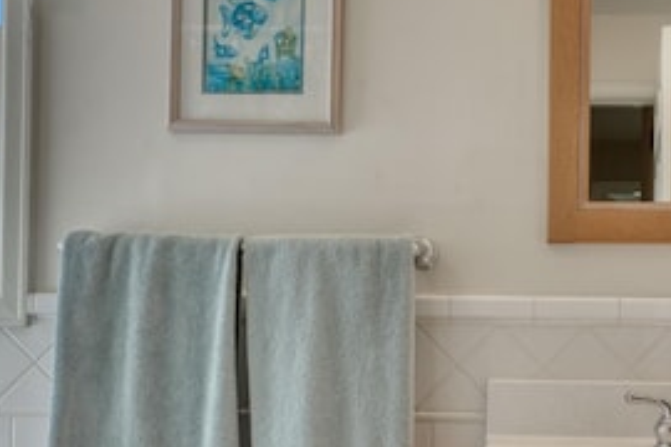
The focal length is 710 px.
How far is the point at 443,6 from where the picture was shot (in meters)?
1.28

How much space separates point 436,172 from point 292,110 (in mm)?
271

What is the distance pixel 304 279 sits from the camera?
3.86ft

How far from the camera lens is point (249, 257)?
121cm

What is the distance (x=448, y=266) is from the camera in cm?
121

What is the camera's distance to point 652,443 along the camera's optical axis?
1049 millimetres

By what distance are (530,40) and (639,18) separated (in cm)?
19

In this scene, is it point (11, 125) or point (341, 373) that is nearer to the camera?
point (341, 373)

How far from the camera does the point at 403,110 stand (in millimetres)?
1268

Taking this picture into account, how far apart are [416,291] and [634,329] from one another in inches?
14.9

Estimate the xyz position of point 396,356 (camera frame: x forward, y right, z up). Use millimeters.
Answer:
(1119, 99, -213)

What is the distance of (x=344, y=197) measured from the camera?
127 centimetres

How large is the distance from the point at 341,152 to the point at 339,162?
2cm

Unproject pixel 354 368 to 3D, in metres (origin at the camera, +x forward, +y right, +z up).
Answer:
(1.13, 0.03, -0.23)

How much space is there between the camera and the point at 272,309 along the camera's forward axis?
1186 millimetres

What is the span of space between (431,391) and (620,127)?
553mm

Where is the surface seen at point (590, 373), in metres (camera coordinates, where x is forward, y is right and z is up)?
(1.12, 0.43, -0.25)

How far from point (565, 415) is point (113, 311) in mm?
764

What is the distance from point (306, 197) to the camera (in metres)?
1.29

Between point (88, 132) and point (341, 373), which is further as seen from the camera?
point (88, 132)

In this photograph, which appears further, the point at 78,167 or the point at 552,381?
the point at 78,167
